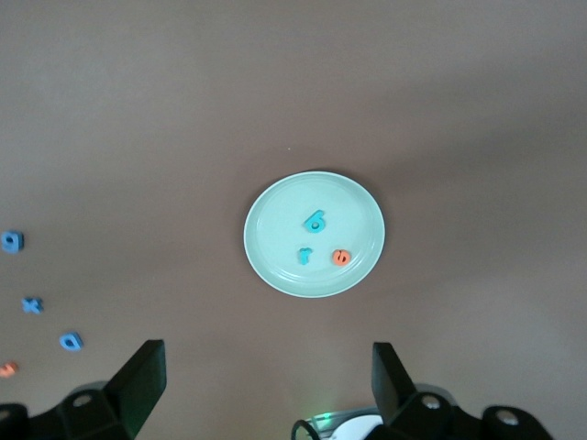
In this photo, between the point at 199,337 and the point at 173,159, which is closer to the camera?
the point at 173,159

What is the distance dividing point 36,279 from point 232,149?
0.376 meters

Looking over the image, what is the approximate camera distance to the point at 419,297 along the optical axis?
0.572 metres

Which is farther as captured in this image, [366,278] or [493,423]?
[366,278]

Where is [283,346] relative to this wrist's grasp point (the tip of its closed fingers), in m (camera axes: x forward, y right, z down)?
(0.447, -0.010, 0.157)

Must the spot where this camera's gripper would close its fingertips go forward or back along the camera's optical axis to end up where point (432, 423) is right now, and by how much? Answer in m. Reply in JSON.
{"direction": "back", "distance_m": 0.068}

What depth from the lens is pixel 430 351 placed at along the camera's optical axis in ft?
2.030

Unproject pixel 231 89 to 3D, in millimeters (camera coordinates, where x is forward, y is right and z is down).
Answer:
(441, -80, -165)

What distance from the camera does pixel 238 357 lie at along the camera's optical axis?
61.8 centimetres

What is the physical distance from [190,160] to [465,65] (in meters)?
0.371

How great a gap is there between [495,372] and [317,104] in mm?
576

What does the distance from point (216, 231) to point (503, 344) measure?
1.729 feet

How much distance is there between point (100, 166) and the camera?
477 mm

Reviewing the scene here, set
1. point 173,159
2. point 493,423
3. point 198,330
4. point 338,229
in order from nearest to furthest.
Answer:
point 493,423
point 173,159
point 338,229
point 198,330

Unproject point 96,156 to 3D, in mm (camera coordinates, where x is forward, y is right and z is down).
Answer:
(471, -266, -87)

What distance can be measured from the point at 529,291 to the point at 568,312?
3.47 inches

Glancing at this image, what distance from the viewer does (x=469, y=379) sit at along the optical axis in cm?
64.9

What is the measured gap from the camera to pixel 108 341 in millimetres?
597

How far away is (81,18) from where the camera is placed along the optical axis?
406 millimetres

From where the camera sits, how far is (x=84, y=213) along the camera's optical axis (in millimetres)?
504

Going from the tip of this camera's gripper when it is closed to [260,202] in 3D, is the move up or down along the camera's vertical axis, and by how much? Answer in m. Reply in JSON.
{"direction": "up", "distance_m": 0.086}

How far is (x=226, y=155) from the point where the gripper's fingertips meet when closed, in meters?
0.353

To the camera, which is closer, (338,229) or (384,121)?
(384,121)

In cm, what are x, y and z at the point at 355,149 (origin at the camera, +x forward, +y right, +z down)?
(47.4, 8.0, -9.6)

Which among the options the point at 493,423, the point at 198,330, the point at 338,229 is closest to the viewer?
the point at 493,423

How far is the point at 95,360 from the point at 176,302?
0.656ft

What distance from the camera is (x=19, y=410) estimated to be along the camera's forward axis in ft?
0.357
